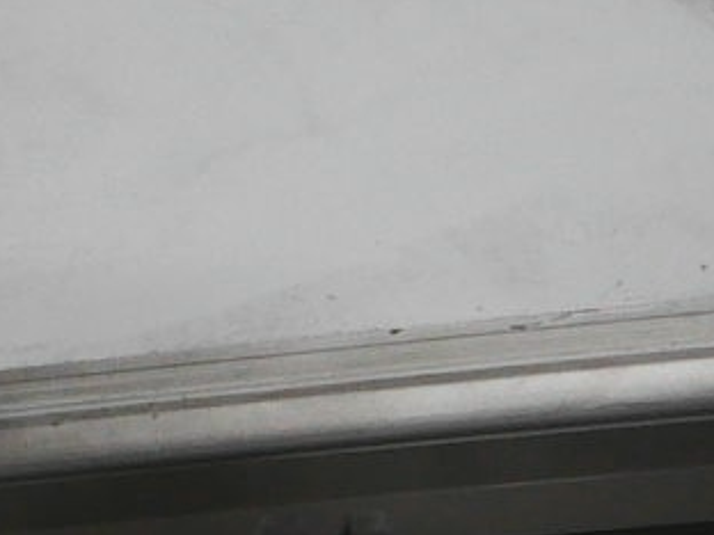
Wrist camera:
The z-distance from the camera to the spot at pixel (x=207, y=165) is 8.2 in.
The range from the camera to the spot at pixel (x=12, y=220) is 8.2 in.
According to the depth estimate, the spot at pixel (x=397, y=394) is 7.8 in from the camera.
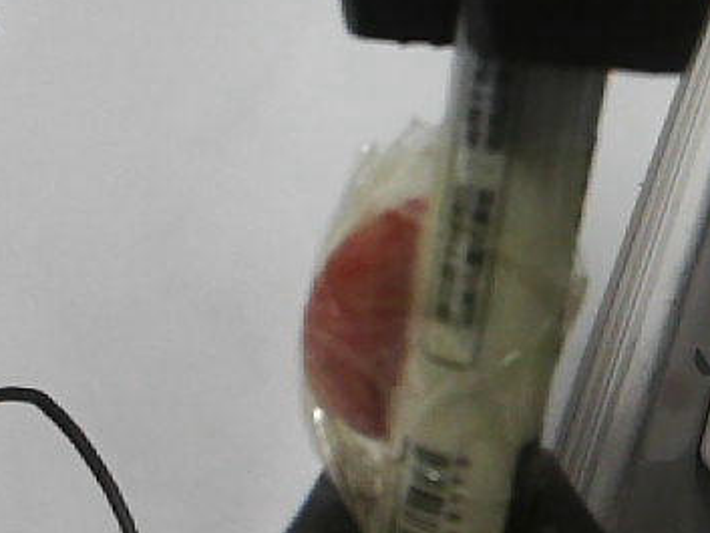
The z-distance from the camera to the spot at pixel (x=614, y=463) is 8.8 in.
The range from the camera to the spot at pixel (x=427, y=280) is 3.2 in.
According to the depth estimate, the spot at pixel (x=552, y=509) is 3.7 in from the camera.
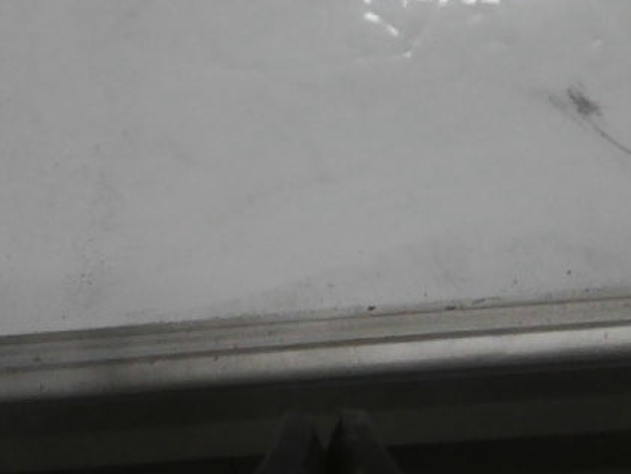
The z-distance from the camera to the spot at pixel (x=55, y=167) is 8.7 in.
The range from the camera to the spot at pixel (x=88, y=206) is 8.5 in.
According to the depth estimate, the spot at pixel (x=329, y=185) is 8.3 in from the camera.
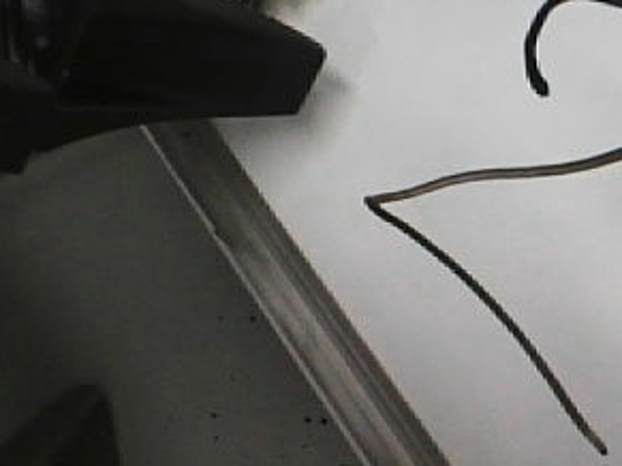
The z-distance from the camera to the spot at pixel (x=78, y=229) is 54.0 in.
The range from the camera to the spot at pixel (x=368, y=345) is 11.6 in.
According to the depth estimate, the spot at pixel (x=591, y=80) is 9.4 in from the camera.
